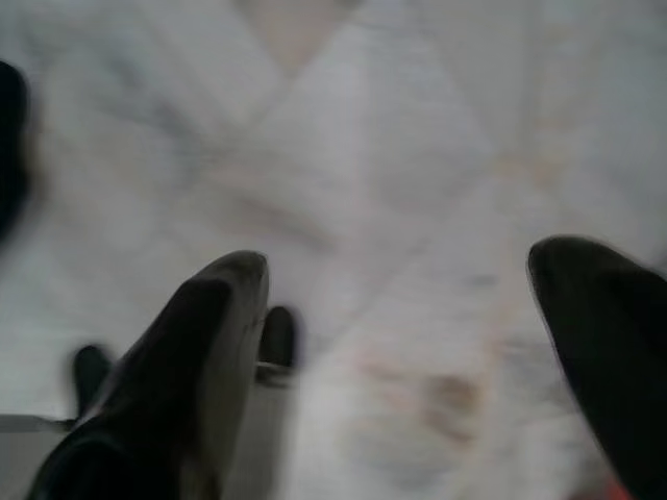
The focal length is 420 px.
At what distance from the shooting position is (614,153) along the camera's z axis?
0.771m

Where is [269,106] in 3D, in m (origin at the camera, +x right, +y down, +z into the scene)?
(-0.099, -0.215, 0.654)

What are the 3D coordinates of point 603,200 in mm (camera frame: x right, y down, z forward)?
(496, -81, 767)

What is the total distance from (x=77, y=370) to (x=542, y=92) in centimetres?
90.2

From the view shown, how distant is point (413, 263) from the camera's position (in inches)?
27.00

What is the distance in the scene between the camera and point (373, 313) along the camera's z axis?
68.1cm

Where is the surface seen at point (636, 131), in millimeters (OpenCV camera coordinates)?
(560, -209, 775)

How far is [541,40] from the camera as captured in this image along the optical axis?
75.1 centimetres

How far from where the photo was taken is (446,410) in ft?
2.333

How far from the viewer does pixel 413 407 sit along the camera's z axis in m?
0.696

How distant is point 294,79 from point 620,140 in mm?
605

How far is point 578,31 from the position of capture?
76.0 cm

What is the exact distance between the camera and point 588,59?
763 mm

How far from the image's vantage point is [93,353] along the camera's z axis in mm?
652

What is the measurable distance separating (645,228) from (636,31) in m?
0.361

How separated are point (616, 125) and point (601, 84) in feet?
0.259

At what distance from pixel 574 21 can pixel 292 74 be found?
53.0cm
